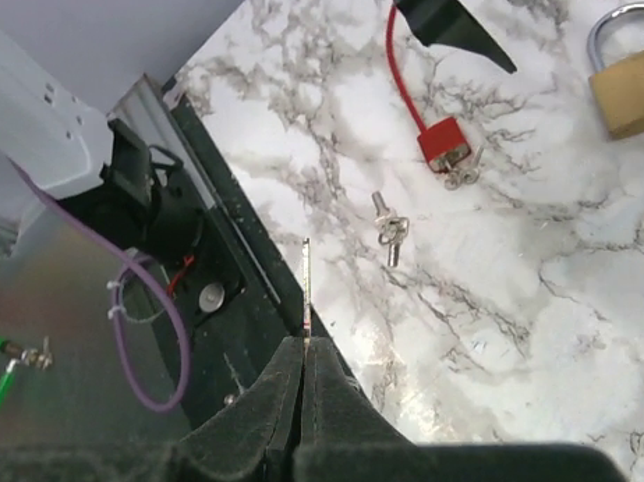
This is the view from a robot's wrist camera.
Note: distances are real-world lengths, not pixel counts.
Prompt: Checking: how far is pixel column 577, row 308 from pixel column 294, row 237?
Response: Around 0.244 meters.

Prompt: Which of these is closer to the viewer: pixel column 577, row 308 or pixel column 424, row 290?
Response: Pixel column 577, row 308.

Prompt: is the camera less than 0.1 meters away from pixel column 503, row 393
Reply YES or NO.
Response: NO.

